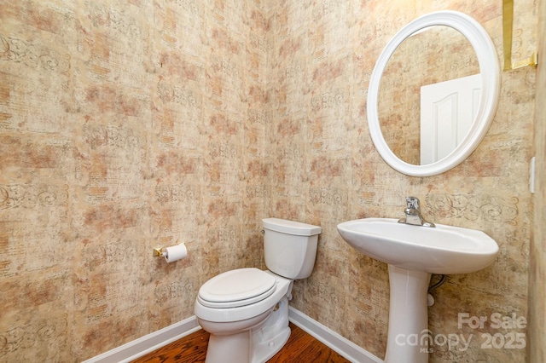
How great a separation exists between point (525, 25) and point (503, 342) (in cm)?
123

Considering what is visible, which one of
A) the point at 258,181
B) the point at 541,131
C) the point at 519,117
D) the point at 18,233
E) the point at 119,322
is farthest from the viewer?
the point at 258,181

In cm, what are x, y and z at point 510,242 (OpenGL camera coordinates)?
(93, -24, -89)

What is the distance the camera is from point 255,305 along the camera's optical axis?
1190 mm

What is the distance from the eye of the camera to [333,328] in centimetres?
147

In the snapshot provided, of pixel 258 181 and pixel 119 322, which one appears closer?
pixel 119 322

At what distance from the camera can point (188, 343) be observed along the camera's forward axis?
1.47 m

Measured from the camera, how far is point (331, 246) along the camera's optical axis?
1.49 metres

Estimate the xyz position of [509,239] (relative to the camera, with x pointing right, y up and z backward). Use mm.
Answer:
(924, -228, -890)

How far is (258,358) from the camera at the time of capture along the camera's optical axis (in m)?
1.31

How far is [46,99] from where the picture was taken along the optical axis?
112cm

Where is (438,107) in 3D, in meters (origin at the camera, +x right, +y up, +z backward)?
(0.78, 0.35, -1.07)

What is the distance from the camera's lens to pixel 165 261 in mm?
1465

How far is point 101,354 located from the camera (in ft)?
4.13

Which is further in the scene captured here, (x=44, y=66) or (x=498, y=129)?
(x=44, y=66)

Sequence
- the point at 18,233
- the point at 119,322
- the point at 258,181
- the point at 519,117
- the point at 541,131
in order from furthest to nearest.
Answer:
the point at 258,181 > the point at 119,322 > the point at 18,233 > the point at 519,117 > the point at 541,131

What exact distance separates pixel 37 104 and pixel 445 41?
1949 millimetres

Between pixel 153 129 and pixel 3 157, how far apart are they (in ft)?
2.14

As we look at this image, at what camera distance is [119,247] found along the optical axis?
1.31 metres

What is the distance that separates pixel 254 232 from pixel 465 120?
4.97 feet

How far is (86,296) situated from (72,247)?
0.28m

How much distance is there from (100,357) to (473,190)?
80.6 inches

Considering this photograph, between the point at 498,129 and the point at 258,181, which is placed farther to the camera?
the point at 258,181
